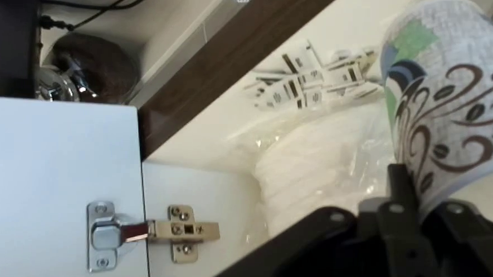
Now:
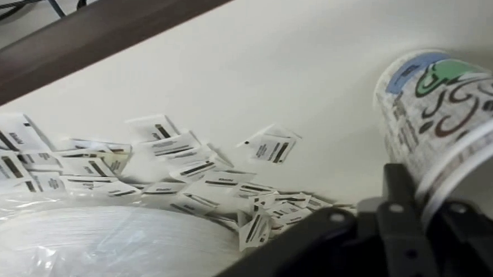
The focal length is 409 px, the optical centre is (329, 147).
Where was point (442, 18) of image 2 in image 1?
out of view
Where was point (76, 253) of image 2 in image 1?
[352, 147]
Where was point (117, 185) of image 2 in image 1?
[364, 86]
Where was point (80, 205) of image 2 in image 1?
[335, 111]
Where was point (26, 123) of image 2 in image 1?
[307, 46]
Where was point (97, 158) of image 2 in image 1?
[355, 64]
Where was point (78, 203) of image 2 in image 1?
[333, 110]
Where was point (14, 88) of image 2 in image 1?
[295, 18]
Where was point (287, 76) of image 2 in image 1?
out of view
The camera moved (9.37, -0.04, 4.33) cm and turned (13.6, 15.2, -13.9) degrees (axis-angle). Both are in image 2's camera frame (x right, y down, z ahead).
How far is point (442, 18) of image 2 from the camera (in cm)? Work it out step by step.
In image 1: out of view, so can't triangulate
Estimated depth ≈ 21.6 cm
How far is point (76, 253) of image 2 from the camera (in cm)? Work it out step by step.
In image 1: (352, 147)
Lens distortion: small
With the camera's turn undone = (352, 147) rotated by (-13.6, -15.2, 13.9) degrees = (229, 239)
Disparity in x = 229 - 76 = 153 px
Pixels from centre = 229 - 329 = -100 px
Depth = (focal length × move right - pixels from centre × move ahead) / disparity = (409 × 9.37 - (-100) × 4.33) / 153 = (3832.33 - (-433)) / 153 = 4265.33 / 153 = 27.9 cm
